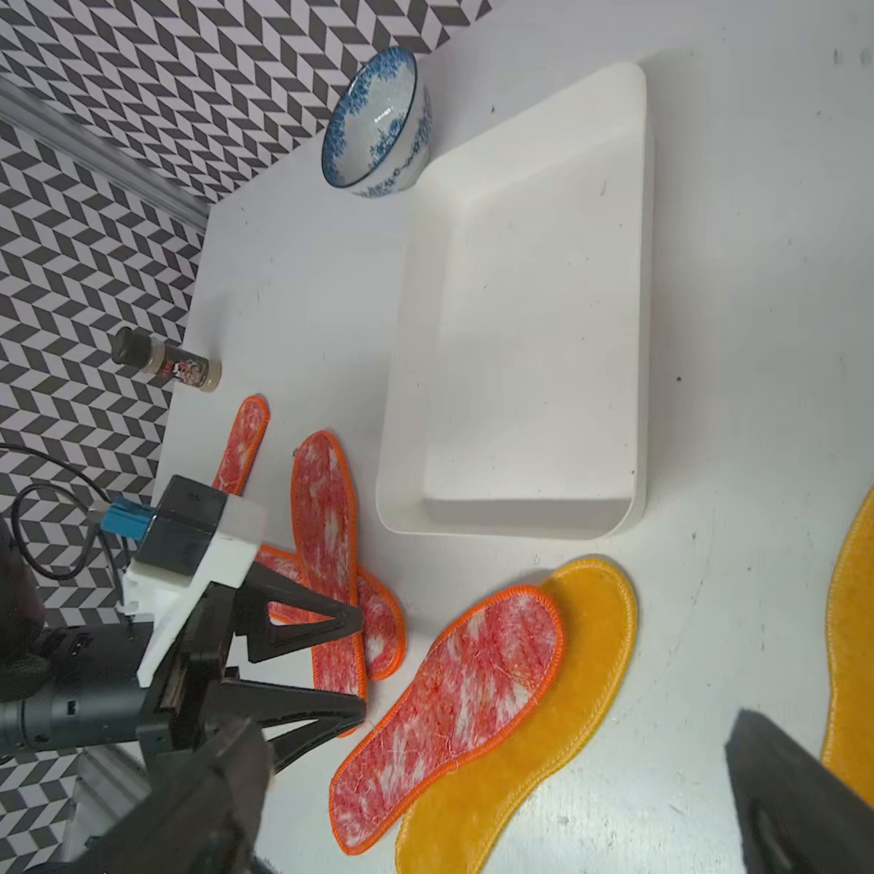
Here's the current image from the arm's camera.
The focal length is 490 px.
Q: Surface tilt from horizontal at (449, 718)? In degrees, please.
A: 6
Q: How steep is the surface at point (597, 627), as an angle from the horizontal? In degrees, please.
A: 1
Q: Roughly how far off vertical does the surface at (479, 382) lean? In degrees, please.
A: 89
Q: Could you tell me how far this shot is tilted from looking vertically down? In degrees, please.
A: 42
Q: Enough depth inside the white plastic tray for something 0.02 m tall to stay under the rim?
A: yes
